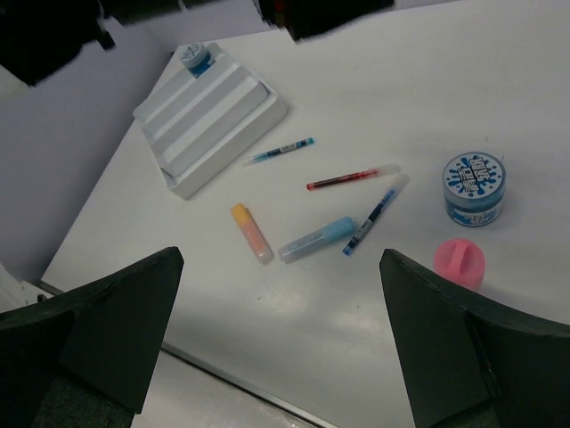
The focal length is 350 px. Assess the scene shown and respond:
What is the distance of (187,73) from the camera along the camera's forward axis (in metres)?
0.849

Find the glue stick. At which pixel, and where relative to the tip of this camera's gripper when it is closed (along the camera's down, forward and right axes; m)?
[253,235], offset (0.019, 0.401, -0.056)

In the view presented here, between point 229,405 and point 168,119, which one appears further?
point 168,119

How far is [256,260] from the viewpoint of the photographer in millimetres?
539

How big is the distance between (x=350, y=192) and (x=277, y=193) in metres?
0.126

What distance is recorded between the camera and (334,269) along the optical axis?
0.478m

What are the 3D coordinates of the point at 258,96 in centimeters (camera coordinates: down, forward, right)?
(-22.9, 69.7, -6.8)

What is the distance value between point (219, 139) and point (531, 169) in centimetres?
53.2

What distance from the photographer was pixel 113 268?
668 millimetres

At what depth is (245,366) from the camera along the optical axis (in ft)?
1.537

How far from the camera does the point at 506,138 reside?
0.459 metres

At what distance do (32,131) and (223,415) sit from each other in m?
0.708

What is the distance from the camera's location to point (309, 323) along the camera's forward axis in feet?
1.506

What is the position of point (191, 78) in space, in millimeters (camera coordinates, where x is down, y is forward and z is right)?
(-328, 861, -252)

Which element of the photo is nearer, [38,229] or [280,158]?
[280,158]

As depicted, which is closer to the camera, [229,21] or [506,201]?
[506,201]

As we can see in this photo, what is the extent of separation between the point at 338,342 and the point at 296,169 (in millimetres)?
284

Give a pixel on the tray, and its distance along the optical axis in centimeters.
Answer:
(214,116), 75.0 centimeters

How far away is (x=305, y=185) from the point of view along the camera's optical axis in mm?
564
